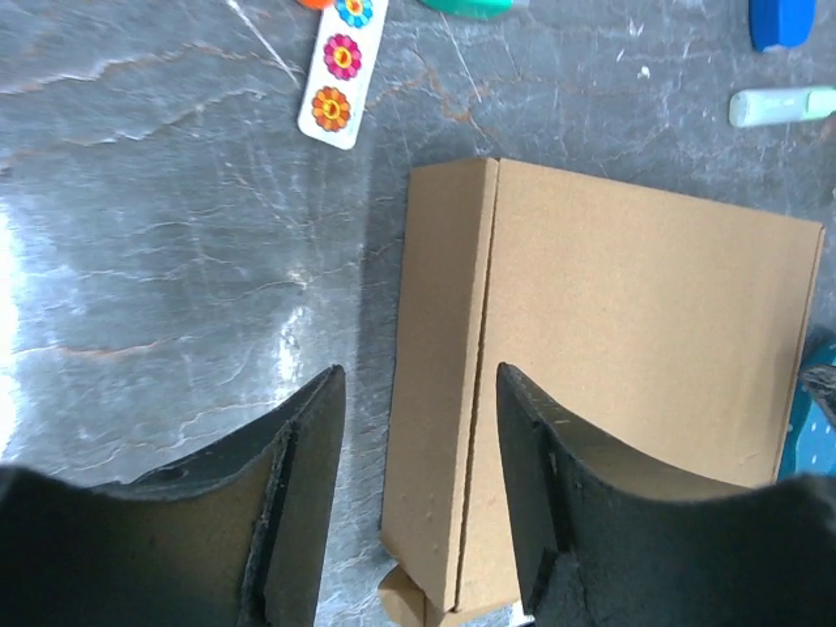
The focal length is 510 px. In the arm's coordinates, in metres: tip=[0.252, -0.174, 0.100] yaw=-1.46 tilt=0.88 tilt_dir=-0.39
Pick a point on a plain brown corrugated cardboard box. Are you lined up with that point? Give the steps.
Plain brown corrugated cardboard box: at (651, 306)
Going straight down, the gripper lands at: (320, 334)
Gap right in the picture: about 0.140 m
Gap up in the picture: about 0.011 m
Picture right, in the arm's axes = (cos(yaw), sin(yaw)) = (cos(-1.46), sin(-1.46)) = (0.111, -0.994)
Picture up, in the arm's axes = (-sin(yaw), cos(yaw)) = (0.994, 0.111)
Move = gap right * picture right + gap up * picture up = 0.140 * (0.111, -0.994) + 0.011 * (0.994, 0.111) = (0.026, -0.138) m
New position = tip + move = (0.252, -0.174) + (0.026, -0.138) = (0.278, -0.312) m
Length of the move = sqrt(0.026^2 + (-0.138)^2) = 0.140 m
Lined up (within 0.02 m)? 0.140 >= 0.02, so no
